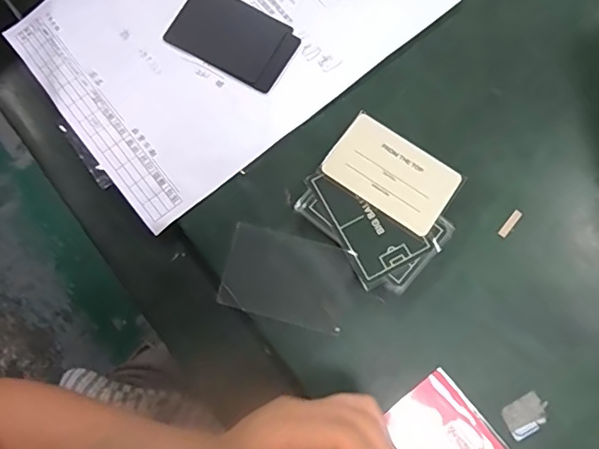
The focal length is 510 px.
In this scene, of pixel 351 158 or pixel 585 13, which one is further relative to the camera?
pixel 585 13

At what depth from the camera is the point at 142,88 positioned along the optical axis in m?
0.382

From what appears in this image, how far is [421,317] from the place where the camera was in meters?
0.342

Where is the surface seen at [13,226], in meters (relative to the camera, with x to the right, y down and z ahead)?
(-0.663, 0.006, 1.170)

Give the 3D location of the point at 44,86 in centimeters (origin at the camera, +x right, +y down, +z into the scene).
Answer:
(-19.0, -10.4, 37.8)

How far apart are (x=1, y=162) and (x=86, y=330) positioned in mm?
479

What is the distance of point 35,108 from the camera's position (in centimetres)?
40.0

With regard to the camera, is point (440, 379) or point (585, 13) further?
point (585, 13)

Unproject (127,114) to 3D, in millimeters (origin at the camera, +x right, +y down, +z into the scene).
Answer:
(-127, -81, 373)

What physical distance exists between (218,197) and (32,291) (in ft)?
3.146

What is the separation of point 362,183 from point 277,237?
69 millimetres

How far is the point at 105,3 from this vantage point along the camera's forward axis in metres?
0.396

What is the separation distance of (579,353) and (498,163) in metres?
0.140

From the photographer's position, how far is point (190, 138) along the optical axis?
1.219 ft

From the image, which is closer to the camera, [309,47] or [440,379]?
[440,379]

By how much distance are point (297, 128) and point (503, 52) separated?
6.64 inches

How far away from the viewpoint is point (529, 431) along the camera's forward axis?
1.074ft

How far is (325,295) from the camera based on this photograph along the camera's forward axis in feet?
1.122

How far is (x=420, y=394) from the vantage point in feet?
1.095

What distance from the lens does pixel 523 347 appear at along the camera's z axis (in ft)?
1.117

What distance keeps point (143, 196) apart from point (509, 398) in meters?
0.286
